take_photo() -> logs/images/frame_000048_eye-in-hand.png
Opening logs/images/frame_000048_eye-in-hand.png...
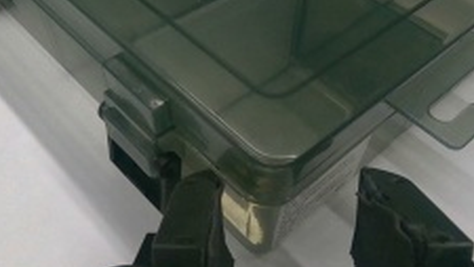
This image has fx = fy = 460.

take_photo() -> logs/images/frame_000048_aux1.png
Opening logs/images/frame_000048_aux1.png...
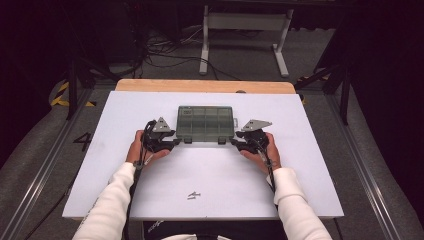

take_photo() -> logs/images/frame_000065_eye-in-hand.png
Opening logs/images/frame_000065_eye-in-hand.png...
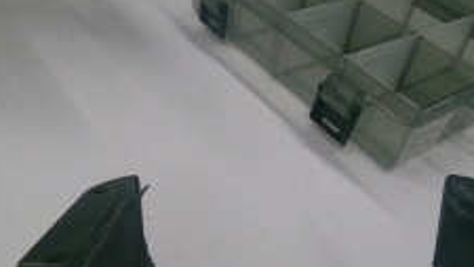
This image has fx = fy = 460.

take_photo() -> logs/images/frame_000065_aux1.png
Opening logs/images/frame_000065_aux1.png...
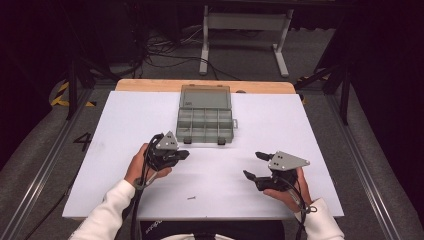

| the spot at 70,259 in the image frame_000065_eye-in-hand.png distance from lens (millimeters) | 66 |
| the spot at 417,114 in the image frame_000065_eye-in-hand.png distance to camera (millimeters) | 210 |
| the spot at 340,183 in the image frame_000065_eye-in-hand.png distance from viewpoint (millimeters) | 228 |
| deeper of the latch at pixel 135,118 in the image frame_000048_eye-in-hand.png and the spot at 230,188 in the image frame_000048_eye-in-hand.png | latch at pixel 135,118 in the image frame_000048_eye-in-hand.png |
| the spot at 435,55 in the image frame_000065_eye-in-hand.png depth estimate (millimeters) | 260 |
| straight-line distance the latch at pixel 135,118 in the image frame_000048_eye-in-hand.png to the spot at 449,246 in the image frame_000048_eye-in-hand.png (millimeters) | 73 |
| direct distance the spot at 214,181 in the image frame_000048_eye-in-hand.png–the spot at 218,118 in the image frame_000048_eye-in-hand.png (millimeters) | 14 |
